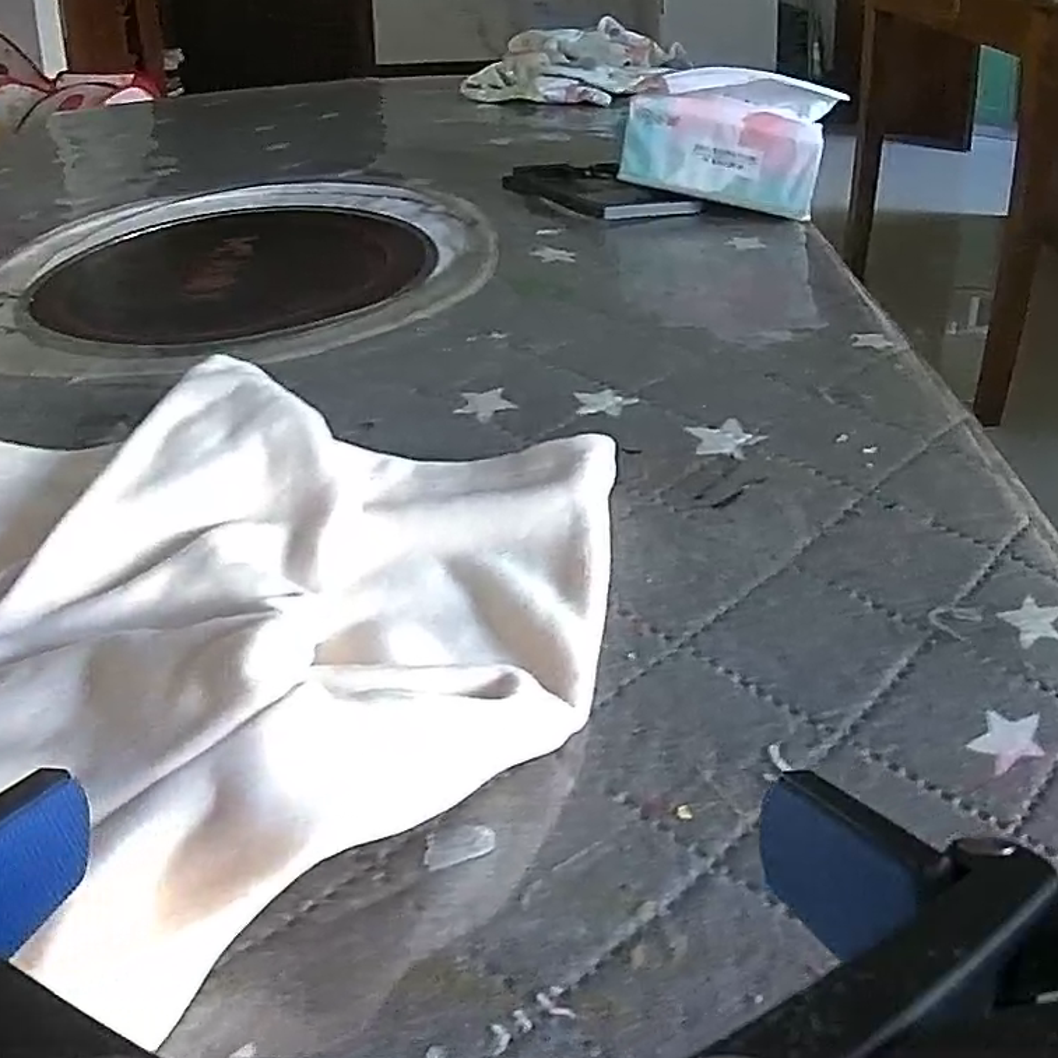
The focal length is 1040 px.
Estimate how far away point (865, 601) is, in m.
0.286
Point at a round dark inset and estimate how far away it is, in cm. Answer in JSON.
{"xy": [232, 277], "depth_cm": 55.0}
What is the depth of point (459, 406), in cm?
39.8
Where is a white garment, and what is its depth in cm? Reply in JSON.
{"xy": [280, 643], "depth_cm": 21.0}
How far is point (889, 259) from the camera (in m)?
2.412
